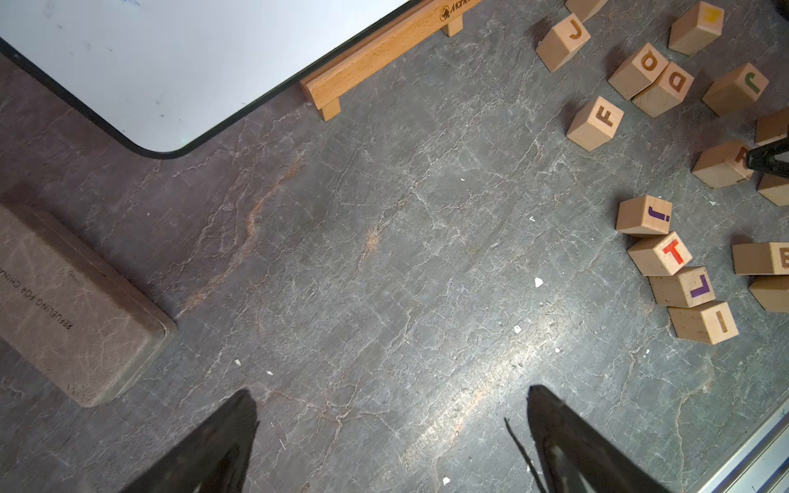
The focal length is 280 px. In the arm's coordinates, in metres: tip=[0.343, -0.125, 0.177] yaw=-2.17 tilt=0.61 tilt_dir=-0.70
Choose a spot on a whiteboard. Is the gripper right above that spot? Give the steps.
Whiteboard: pixel (165, 65)
Going straight down, the gripper lands at: (379, 328)
Error right in the image ≈ -0.134 m
Error up in the image ≈ 0.164 m
Image right, in the arm's axes = (cos(yaw), sin(yaw)) = (cos(-2.17), sin(-2.17)) = (-0.564, -0.826)
Image up, in the arm's axes = (-sin(yaw), cos(yaw)) = (0.826, -0.564)
Move = error right · image right + error up · image up = -0.134 · (-0.564, -0.826) + 0.164 · (0.826, -0.564) = (0.211, 0.018) m
Goal = tip + move = (0.343, -0.125) + (0.211, 0.018) = (0.554, -0.107) m
Length of the move = √(0.211² + 0.018²) = 0.212 m
Lined up (within 0.02 m)? 0.212 ≥ 0.02, so no
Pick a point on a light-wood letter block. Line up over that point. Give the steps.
Light-wood letter block: pixel (568, 36)
Going straight down, the gripper lands at: (379, 328)
Error right in the image ≈ 0.185 m
Error up in the image ≈ 0.261 m
Image right, in the arm's axes = (cos(yaw), sin(yaw)) = (cos(-2.17), sin(-2.17)) = (-0.564, -0.826)
Image up, in the arm's axes = (-sin(yaw), cos(yaw)) = (0.826, -0.564)
Move = error right · image right + error up · image up = 0.185 · (-0.564, -0.826) + 0.261 · (0.826, -0.564) = (0.111, -0.300) m
Goal = tip + move = (0.343, -0.125) + (0.111, -0.300) = (0.454, -0.425) m
Length of the move = √(0.111² + (-0.300)²) = 0.320 m
Lined up already (within 0.02 m)? 0.320 ≥ 0.02, so no
